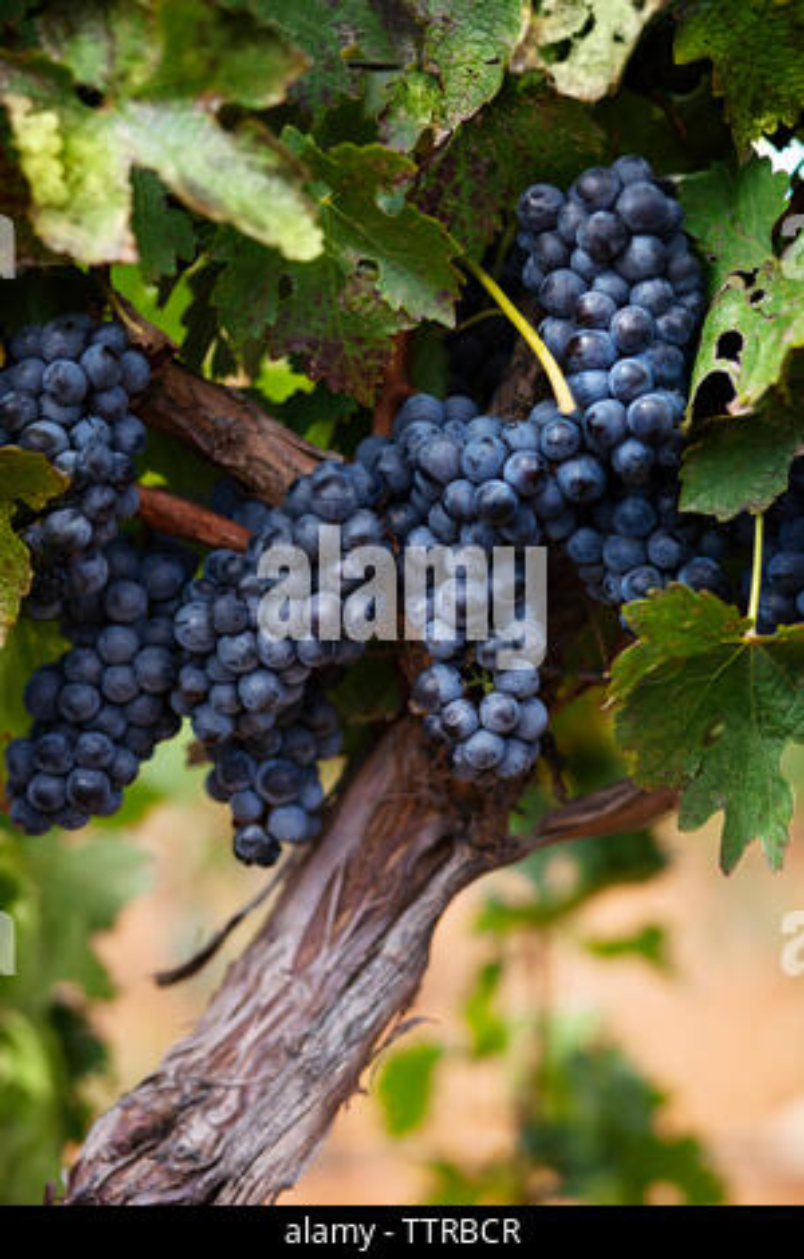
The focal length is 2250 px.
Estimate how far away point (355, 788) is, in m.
1.128
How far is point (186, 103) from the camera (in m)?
0.843
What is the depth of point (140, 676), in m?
1.022
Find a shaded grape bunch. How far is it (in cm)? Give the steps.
Pixel: (620, 379)
Endpoints: (598, 170), (636, 593)
Size in the image = sqrt((636 - 598)^2 + (593 - 170)^2) = 425 px
True size ≈ 18.0 cm
Depth = focal length * true size / size in the image = 2250 * 18.0 / 425 = 95.3 cm
